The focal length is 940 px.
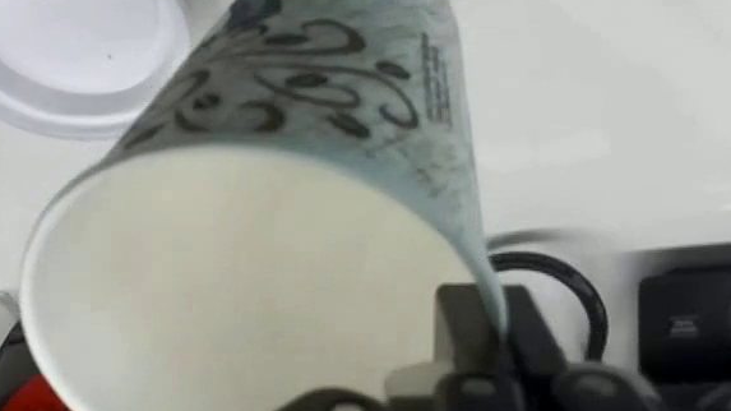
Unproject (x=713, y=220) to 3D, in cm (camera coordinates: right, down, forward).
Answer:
(12.5, 0.5, 34.3)

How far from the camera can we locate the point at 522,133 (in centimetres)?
32.3

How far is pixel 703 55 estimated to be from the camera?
30.0cm

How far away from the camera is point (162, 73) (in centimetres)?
30.4

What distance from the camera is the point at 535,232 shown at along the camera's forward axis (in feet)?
1.155

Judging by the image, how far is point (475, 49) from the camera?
0.303 metres

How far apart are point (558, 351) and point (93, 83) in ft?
0.708

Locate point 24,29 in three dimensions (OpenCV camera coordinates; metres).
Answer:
(-0.110, -0.057, 0.299)

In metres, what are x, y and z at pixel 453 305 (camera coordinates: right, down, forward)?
(0.015, 0.017, 0.159)

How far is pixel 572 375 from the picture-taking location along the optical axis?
13.2 cm

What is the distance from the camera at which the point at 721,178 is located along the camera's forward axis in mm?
331

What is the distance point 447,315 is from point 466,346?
0.037 feet

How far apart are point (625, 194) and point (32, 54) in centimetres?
21.0

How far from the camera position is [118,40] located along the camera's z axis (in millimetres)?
299

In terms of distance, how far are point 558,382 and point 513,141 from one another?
20.2 cm

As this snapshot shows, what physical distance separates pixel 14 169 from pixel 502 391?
27.0cm

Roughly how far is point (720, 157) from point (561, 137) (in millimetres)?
54

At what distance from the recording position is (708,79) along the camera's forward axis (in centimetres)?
30.5
